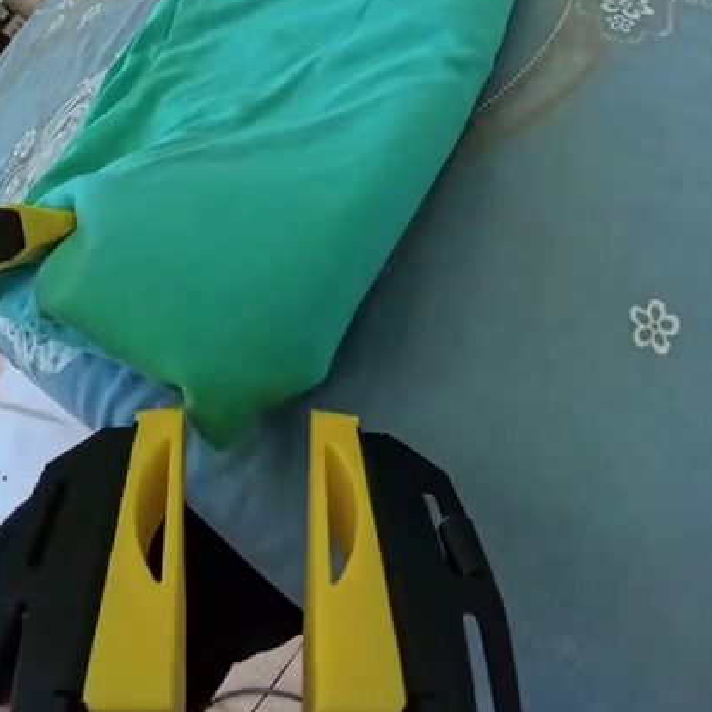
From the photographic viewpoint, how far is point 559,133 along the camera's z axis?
222mm

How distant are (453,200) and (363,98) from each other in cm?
6.5

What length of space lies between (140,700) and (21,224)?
21.0 centimetres

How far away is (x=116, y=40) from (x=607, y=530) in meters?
0.594

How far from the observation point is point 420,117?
0.214 m

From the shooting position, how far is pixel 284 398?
19.1cm

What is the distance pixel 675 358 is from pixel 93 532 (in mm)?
202

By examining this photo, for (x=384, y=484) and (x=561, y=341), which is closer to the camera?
(x=384, y=484)

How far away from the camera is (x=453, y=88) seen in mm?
220

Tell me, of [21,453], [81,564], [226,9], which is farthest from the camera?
[21,453]

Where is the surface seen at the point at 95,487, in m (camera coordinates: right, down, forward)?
(-0.049, 0.025, 0.080)

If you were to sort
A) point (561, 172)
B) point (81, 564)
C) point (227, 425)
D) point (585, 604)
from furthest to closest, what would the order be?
point (561, 172), point (227, 425), point (585, 604), point (81, 564)

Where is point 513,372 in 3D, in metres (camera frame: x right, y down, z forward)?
(0.062, 0.005, 0.189)

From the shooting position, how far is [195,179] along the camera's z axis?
198mm

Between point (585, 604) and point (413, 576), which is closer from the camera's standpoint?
point (413, 576)

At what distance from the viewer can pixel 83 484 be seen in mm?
80

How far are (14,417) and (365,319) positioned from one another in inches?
45.57

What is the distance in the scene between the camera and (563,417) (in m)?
0.177

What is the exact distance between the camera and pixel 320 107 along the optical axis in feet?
0.759

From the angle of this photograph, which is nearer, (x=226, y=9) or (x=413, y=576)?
(x=413, y=576)

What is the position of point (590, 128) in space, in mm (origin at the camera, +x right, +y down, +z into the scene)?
(119, -113, 217)

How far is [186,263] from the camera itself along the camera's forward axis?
18.4 cm

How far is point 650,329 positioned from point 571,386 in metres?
0.042
